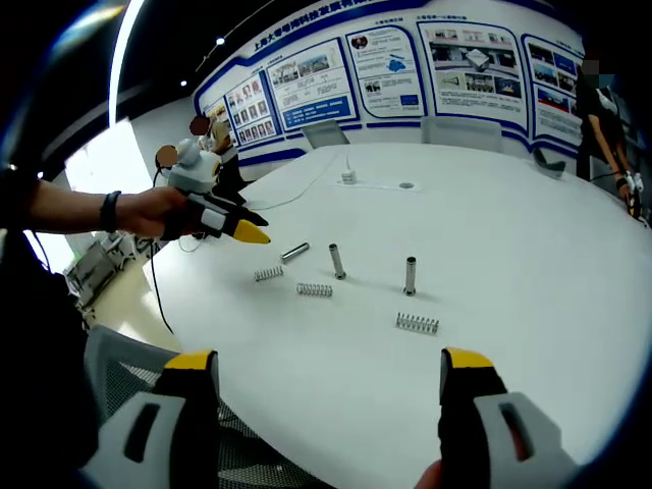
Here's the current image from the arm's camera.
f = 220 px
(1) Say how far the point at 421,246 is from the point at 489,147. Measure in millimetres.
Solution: approx. 877 mm
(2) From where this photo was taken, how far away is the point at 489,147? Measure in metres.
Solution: approx. 0.725 m
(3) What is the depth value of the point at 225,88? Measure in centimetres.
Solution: approx. 252.9 cm
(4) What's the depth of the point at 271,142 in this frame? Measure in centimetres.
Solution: approx. 289.1 cm
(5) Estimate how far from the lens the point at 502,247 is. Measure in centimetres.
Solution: approx. 28.3 cm
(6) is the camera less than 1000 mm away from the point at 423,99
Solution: no
